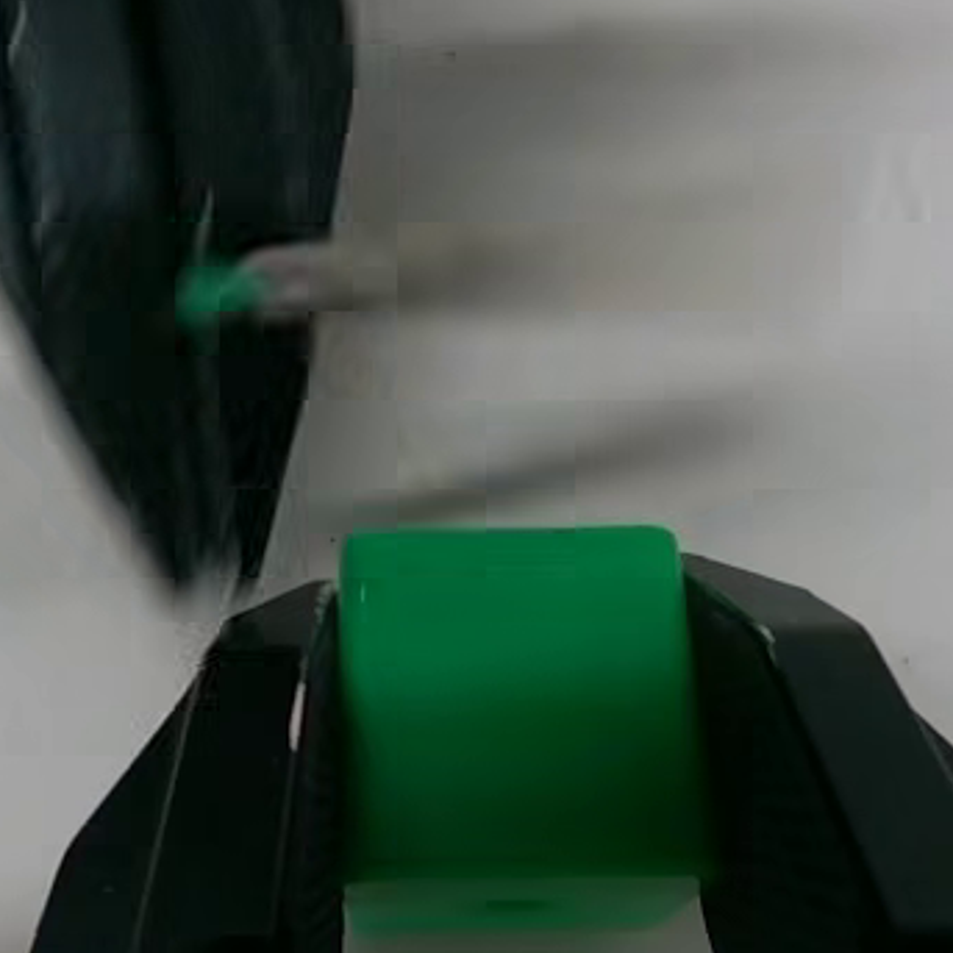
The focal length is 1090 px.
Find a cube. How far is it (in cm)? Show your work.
Location: (515, 718)
Opposite edges: (350, 732), (694, 723)
Apparent span = sqrt((694 - 350)^2 + (732 - 723)^2) = 344 px
Physical span ≈ 2.5 cm
Distance from the camera = focal length * physical span / apparent span = 1090 * 2.5 / 344 = 7.9 cm
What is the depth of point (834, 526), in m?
0.120
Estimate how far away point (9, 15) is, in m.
0.074
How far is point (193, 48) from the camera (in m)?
0.077
